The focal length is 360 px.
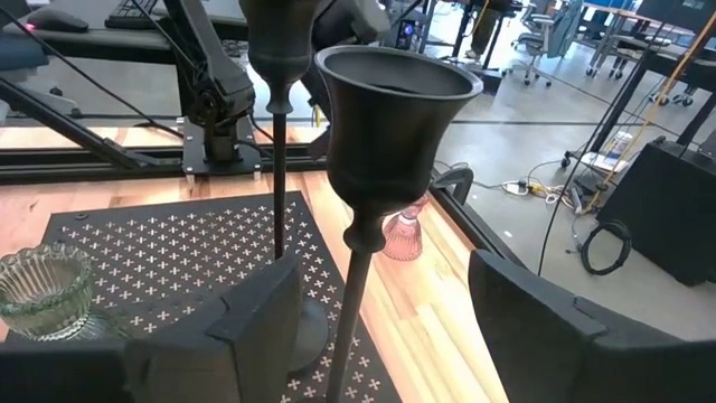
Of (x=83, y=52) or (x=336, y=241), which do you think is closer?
(x=336, y=241)

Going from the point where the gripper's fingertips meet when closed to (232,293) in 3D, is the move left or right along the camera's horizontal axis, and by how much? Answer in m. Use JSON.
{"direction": "left", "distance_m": 0.036}

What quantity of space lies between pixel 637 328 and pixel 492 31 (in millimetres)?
4952

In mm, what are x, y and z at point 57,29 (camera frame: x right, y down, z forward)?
(-759, -443, 919)

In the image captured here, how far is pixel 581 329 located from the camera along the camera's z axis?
0.062 m

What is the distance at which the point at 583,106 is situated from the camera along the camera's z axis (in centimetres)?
431.9

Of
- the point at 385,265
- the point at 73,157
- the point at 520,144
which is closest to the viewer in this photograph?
the point at 385,265

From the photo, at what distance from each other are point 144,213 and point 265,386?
0.998 ft

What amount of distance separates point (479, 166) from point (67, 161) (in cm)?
254.9

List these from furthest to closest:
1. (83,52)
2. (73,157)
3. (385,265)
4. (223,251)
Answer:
(83,52) > (73,157) > (385,265) > (223,251)

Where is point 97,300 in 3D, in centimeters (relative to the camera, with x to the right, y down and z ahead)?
(-17.7, 6.7, 24.7)

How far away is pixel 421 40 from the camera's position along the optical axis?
15.203 ft

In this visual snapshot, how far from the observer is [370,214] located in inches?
3.75

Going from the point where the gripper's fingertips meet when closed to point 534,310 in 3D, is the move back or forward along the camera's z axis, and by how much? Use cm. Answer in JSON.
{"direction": "back", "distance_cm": 3.5}

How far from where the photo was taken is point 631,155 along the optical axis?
2.720 metres

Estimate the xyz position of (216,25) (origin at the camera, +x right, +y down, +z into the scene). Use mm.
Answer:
(-370, -475, 963)

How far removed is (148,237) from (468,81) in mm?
300

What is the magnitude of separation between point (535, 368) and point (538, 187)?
276.7cm

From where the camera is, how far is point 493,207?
7.472 ft

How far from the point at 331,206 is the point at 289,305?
518 mm

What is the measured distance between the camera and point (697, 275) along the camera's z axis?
6.114ft

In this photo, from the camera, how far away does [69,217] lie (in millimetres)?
302

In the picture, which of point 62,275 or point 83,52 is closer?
point 62,275

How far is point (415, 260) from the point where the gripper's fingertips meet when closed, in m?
0.436

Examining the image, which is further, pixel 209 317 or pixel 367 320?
pixel 367 320

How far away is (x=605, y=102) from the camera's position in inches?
180.72

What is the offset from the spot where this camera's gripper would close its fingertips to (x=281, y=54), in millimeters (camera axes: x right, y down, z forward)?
(-37, -73, 22)
